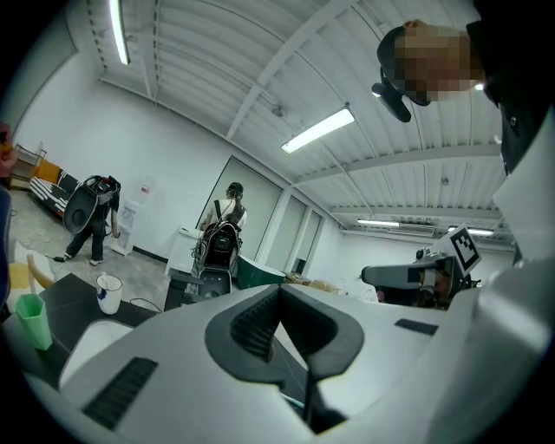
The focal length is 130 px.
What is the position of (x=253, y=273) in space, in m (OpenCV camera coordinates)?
(-0.429, 0.961, 2.310)

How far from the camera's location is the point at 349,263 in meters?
4.25

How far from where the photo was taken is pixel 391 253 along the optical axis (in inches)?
131.25

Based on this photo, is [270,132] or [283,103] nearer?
[283,103]

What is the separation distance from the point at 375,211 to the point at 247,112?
3.63m

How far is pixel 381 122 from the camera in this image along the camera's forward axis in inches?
44.08

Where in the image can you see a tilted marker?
(465, 250)

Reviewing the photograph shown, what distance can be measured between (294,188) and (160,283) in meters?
3.47

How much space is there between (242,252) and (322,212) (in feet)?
9.22

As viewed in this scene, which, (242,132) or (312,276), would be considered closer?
(242,132)

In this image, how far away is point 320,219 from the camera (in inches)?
172.08

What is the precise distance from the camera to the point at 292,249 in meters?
3.73

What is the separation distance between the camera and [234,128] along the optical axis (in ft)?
6.40

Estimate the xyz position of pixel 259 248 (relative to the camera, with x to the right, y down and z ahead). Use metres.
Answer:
(-0.420, 0.655, 3.146)

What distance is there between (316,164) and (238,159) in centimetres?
167.8

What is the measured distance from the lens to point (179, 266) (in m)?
1.71

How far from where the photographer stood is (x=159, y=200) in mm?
1849

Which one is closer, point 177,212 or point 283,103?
point 283,103
